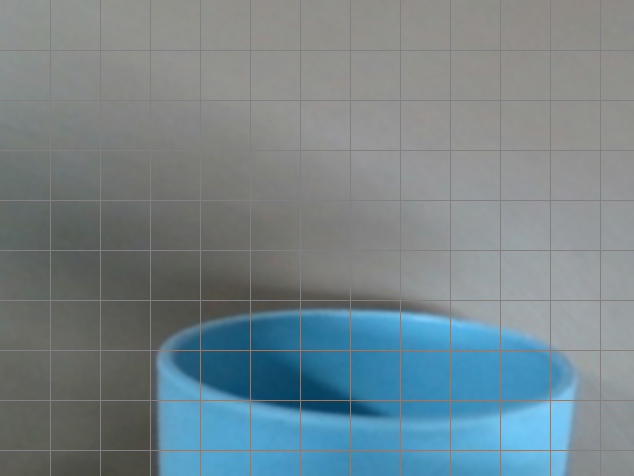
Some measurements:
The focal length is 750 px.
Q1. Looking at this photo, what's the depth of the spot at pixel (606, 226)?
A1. 0.203 m

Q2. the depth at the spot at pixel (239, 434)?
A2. 0.116 m

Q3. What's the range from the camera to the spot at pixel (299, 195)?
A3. 0.208 m

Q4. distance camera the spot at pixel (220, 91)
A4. 0.210 m

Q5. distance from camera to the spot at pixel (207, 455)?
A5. 0.121 m

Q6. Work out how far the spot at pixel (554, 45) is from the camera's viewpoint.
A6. 0.206 m

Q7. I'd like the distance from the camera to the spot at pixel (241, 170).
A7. 0.209 m

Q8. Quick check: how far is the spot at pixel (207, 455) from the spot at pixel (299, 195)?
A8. 0.099 m

